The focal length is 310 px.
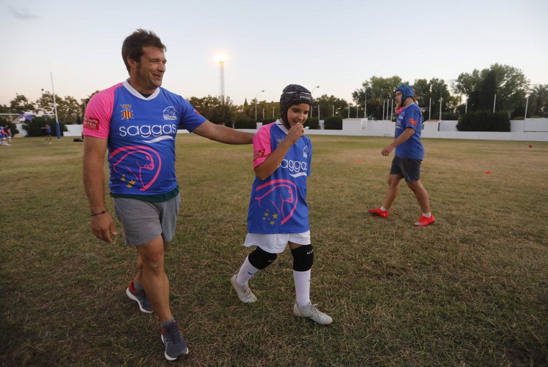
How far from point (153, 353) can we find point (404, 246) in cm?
324

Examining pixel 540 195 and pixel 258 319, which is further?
pixel 540 195

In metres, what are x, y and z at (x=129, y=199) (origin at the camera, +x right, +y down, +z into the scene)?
(-0.99, 0.11, 2.13)

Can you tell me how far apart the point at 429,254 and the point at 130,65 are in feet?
12.5

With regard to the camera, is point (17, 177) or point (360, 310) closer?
point (360, 310)

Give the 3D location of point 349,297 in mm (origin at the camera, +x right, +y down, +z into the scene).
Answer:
(725, 1086, 2980)

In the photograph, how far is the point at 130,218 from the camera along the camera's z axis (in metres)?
2.12

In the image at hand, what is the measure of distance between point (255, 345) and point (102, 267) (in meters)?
2.30

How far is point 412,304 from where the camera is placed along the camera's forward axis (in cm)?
285

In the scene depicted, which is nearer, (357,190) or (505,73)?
(357,190)

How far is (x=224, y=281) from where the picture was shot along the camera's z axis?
3303 millimetres

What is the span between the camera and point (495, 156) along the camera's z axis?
15.6 meters

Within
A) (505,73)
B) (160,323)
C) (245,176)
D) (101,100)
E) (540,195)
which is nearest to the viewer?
(101,100)

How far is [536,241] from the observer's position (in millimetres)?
4309

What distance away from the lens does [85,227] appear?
504cm

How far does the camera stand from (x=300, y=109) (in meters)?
2.32

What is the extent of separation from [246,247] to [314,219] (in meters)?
1.50

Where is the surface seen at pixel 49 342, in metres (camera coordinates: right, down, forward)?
(-1.72, 1.21, 2.39)

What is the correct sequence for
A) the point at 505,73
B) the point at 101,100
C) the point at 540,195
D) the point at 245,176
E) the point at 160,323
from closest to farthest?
the point at 101,100 → the point at 160,323 → the point at 540,195 → the point at 245,176 → the point at 505,73

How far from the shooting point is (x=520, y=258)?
374cm

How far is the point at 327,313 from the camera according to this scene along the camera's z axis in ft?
9.03

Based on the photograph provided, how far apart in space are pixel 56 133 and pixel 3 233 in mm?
50570

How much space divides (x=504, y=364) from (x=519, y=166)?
12.5 m
